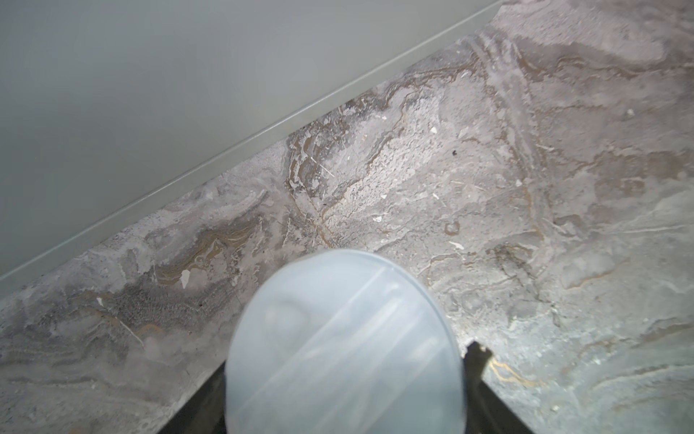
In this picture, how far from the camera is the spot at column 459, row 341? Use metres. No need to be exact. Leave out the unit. 0.19
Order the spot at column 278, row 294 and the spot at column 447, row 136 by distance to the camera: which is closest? spot at column 278, row 294
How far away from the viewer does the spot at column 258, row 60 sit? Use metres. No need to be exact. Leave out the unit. 0.14
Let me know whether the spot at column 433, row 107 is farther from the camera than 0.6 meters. no
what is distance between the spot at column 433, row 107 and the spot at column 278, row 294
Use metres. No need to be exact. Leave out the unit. 0.22
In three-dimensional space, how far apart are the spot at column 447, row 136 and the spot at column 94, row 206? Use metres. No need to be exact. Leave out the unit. 0.27
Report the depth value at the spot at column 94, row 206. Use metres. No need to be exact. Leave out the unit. 0.16
